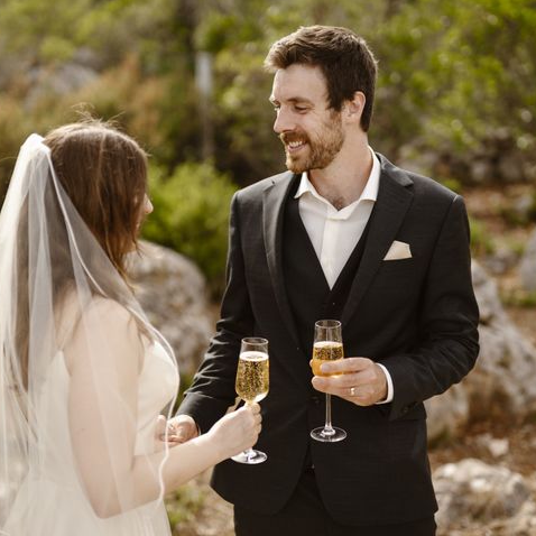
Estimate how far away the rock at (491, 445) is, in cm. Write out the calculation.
Endpoints: (476, 440), (509, 449)
Physical size ≈ 24.6 cm
Size in pixels = √((509 − 476)² + (449 − 440)²) = 34 px
Focal length ≈ 800 px
Depth = focal length × physical size ÷ size in pixels = 800 × 24.6 ÷ 34 = 578.8 cm
